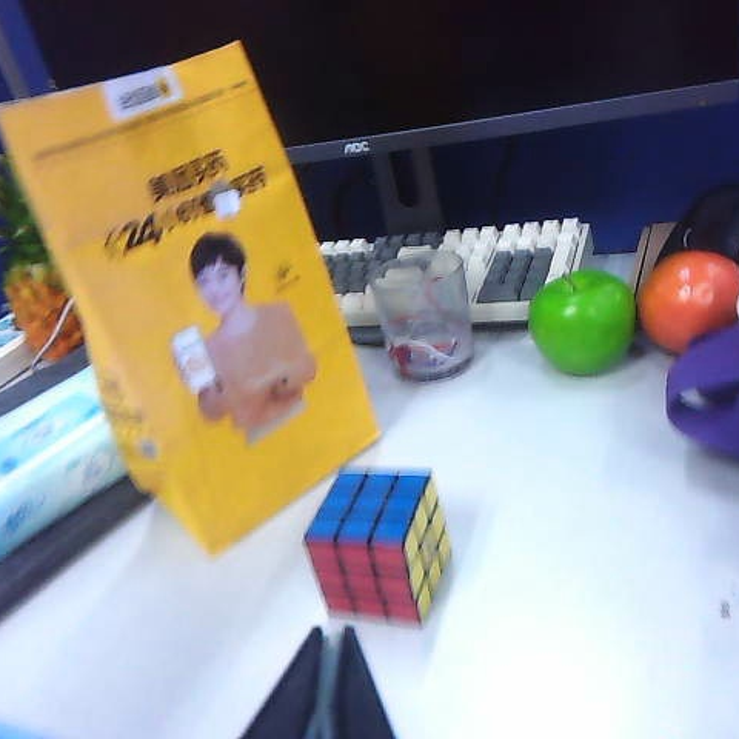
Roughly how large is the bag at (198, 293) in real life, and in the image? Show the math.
True size ≈ 28.0 cm
Edges: (117, 79), (280, 506)
Apparent size = √((280 - 117)² + (506 - 79)²) = 457 px
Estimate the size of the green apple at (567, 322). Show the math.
True size ≈ 7.9 cm
Edges: (528, 322), (635, 322)
Apparent size = 635 - 528 = 107 px
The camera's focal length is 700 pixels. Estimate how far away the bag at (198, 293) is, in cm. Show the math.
Depth = focal length × true size / apparent size = 700 × 28.0 / 457 = 42.9 cm
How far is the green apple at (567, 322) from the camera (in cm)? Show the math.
Depth = focal length × true size / apparent size = 700 × 7.9 / 107 = 51.7 cm
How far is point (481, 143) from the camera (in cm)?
72.7
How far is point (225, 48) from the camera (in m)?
0.41
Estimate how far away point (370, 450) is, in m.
0.53
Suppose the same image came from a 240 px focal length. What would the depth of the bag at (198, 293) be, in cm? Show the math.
Depth = focal length × true size / apparent size = 240 × 28.0 / 457 = 14.7 cm
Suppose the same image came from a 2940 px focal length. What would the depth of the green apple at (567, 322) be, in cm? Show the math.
Depth = focal length × true size / apparent size = 2940 × 7.9 / 107 = 217.1 cm
